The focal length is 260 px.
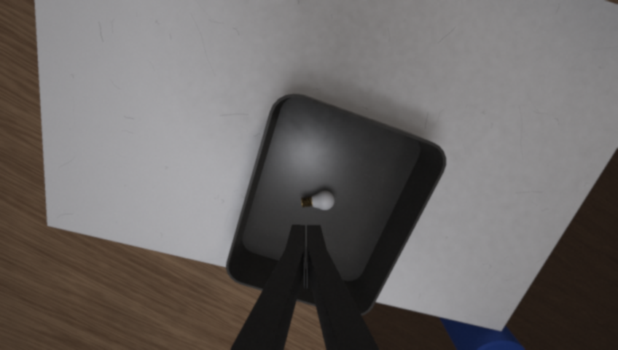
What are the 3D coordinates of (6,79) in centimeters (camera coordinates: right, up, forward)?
(-36.4, 11.4, 31.2)

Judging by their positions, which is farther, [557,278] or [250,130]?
[557,278]

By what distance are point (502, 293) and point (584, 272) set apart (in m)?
1.513

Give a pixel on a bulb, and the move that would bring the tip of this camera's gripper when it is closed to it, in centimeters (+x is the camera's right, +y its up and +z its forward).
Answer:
[319,200], offset (1.5, 0.6, 15.7)

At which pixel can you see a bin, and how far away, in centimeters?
(359, 181), 33.5 centimeters

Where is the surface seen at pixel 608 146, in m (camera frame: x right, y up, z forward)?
(0.365, 0.034, 0.317)

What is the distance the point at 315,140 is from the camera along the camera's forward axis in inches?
12.62

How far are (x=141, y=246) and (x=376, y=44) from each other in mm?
413

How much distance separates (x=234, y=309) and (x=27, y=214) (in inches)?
12.71

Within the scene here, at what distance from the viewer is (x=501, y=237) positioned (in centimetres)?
35.7

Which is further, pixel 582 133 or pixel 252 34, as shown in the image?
pixel 582 133

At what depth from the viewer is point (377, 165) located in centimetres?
32.8

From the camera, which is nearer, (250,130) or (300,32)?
(300,32)

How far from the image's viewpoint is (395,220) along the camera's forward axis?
32.9 centimetres

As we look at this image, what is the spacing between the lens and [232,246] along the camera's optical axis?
0.298 m

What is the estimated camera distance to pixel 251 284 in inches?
12.45

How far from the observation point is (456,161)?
32.7 centimetres

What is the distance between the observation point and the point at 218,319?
0.415m

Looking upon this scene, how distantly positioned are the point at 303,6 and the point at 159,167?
10.31 inches
